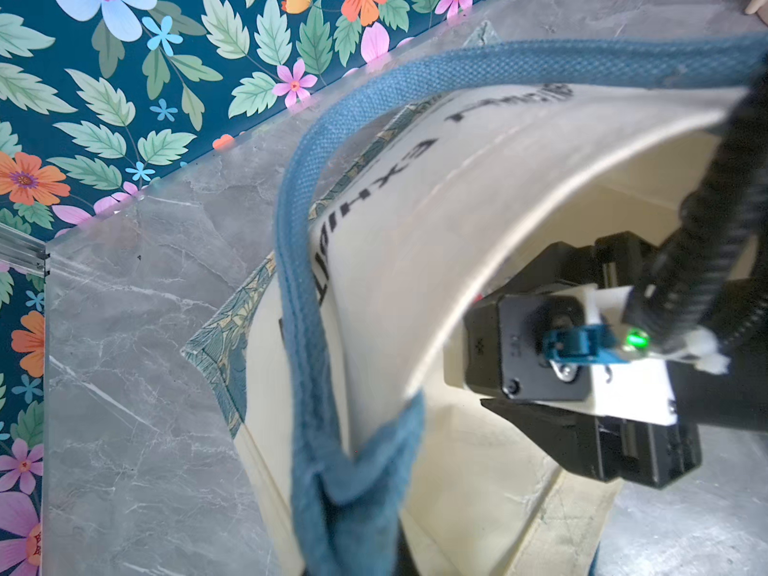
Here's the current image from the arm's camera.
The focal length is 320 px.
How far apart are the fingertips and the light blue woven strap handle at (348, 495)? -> 0.029 m away.
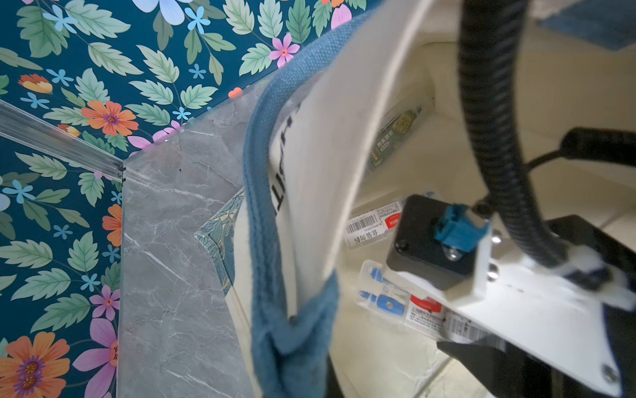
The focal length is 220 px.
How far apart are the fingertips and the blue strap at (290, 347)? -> 0.033 m away.
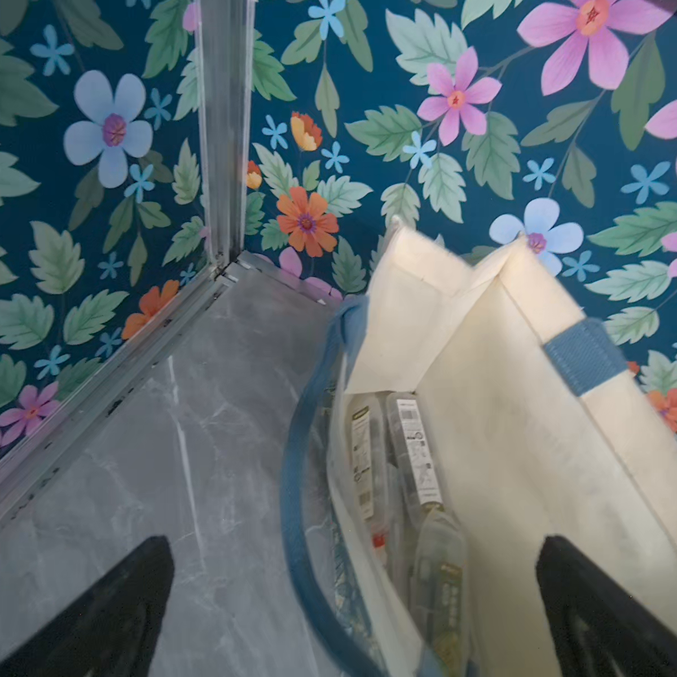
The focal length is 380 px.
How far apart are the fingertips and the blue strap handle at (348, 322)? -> 0.121 m away.
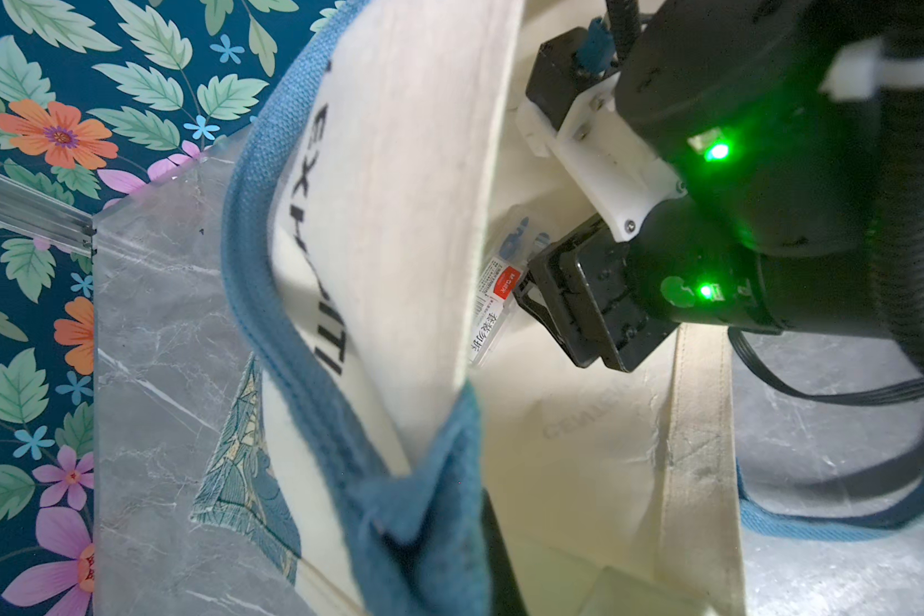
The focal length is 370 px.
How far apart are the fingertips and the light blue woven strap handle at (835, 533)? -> 0.265 m away.
